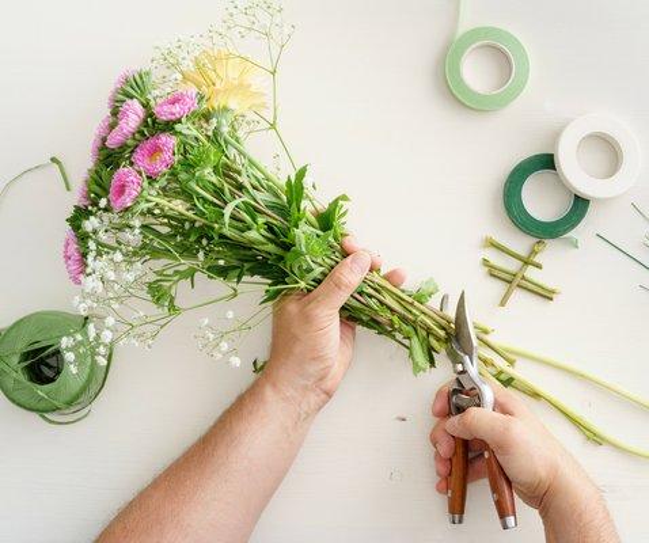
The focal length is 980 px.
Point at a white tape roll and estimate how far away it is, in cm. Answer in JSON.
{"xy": [617, 143], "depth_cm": 85.6}
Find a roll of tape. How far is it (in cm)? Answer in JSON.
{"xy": [496, 42], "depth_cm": 86.5}
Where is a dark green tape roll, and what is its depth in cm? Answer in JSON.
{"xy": [520, 208], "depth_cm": 86.5}
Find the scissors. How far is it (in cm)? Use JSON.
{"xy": [460, 403], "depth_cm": 81.5}
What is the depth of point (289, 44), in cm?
89.1
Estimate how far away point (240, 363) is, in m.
0.884
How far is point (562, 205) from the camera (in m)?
0.871
